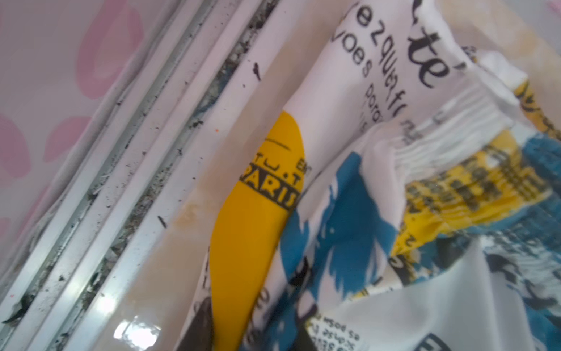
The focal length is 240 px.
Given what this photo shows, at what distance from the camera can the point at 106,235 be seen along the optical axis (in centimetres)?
12.8

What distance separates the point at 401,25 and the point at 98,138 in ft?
0.55

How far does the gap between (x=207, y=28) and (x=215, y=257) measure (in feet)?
0.40

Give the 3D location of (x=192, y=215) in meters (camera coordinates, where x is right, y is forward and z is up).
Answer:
(-0.049, 0.129, -0.021)

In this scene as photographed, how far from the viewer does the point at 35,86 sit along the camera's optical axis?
9.4 cm

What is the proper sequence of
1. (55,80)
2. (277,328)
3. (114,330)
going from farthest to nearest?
(114,330) → (55,80) → (277,328)

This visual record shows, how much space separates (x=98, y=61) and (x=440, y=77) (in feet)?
0.52

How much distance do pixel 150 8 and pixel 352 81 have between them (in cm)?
12.1

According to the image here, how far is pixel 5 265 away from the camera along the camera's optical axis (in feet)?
0.43

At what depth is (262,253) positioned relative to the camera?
83 millimetres

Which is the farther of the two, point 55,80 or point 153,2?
point 153,2

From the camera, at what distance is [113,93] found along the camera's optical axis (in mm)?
139

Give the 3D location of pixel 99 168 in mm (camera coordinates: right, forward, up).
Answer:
(-111, 135, 4)

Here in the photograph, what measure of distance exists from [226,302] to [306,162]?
53 millimetres

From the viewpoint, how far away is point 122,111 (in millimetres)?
135

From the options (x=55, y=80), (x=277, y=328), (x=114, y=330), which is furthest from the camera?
(x=114, y=330)

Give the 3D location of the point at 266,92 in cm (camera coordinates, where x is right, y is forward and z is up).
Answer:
(-0.8, 13.3, 4.2)

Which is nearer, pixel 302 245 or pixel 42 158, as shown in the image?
pixel 302 245

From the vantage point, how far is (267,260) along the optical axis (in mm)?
83

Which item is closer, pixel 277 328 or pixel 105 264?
pixel 277 328

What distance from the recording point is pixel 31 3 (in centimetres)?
7.6

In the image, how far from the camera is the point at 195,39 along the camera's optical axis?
0.14m

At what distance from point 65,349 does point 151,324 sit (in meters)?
0.05
